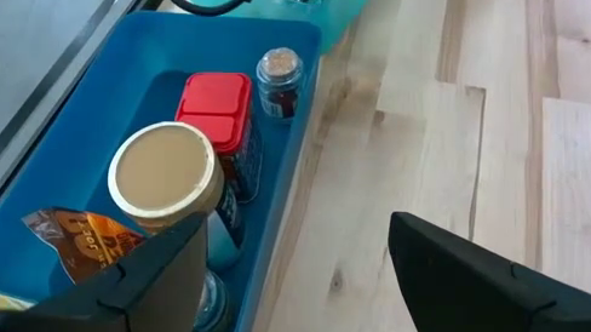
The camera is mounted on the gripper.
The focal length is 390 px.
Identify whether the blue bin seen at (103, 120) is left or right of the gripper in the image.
left

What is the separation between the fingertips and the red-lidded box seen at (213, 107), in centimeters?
16.8 centimeters

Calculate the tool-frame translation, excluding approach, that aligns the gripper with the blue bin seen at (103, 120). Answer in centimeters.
15.5 centimeters to the left, 3.1 centimeters down

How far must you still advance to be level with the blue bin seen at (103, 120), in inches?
9.5 inches

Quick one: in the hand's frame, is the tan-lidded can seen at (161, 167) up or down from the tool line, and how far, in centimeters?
2.2 centimeters down

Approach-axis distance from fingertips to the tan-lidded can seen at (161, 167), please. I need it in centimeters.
10.2 centimeters

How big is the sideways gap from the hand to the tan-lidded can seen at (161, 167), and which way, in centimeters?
6.7 centimeters to the left

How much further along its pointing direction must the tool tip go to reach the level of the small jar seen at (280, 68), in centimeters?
21.5 centimeters

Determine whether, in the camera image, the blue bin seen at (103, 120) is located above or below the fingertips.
above

